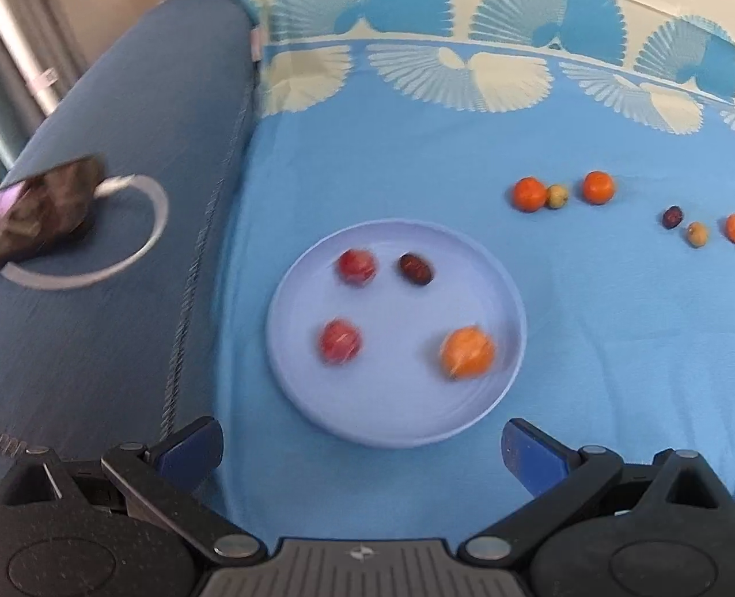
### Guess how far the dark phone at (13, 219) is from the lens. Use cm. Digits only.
21.4

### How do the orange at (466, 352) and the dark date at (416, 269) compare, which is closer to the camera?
orange

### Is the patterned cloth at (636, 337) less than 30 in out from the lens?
yes

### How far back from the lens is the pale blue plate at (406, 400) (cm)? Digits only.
31.7

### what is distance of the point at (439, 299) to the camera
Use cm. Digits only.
36.2

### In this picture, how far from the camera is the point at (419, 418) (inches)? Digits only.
12.2

